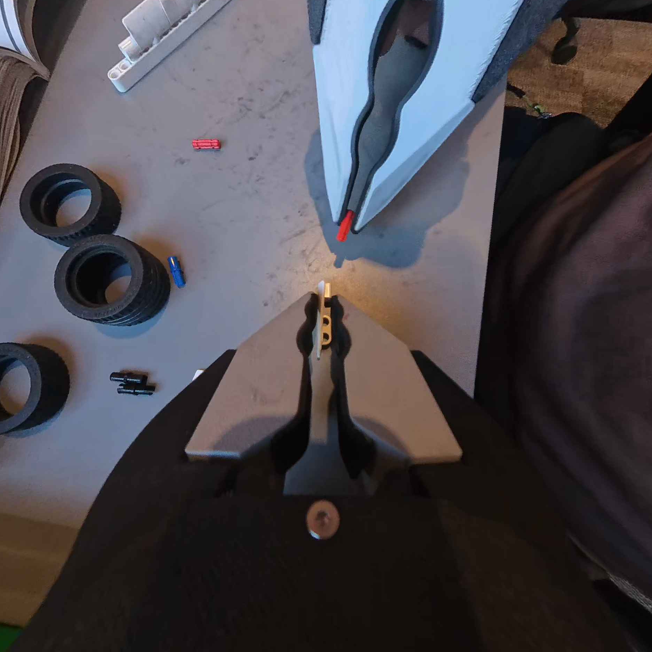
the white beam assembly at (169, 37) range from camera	17 centimeters.
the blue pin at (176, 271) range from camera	15 centimeters.
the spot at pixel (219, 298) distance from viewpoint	15 centimeters.
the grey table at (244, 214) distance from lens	16 centimeters.
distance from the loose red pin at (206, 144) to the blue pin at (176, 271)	8 centimeters.
